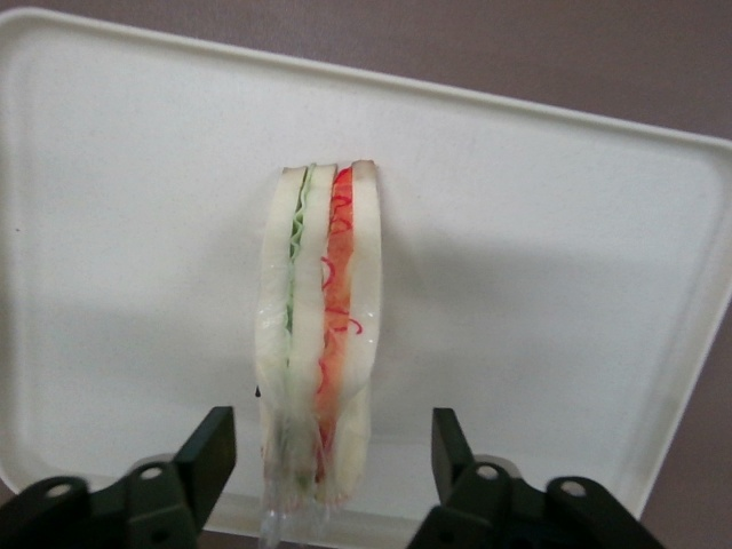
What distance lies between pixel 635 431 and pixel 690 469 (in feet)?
0.151

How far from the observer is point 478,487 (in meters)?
0.105

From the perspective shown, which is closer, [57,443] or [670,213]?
[670,213]

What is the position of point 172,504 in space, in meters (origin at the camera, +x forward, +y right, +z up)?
(0.096, -0.043, -0.049)

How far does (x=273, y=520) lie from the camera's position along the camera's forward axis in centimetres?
18.5

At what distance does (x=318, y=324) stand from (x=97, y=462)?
0.639ft

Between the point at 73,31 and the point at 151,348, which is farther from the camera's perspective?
the point at 151,348

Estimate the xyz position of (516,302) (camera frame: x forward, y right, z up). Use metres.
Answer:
(0.238, 0.079, -0.012)

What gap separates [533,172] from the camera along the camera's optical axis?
0.720ft

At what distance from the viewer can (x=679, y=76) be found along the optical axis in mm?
209

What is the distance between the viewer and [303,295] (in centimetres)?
17.4

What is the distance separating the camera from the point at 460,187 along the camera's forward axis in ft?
0.727

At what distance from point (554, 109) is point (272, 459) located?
202 mm

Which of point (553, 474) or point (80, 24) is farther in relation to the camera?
point (553, 474)

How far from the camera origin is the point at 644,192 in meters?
0.222

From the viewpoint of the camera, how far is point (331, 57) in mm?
206

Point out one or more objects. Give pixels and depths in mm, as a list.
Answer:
- sandwich [317, 343]: 170 mm
- tray [550, 263]: 232 mm

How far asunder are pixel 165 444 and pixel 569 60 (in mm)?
299
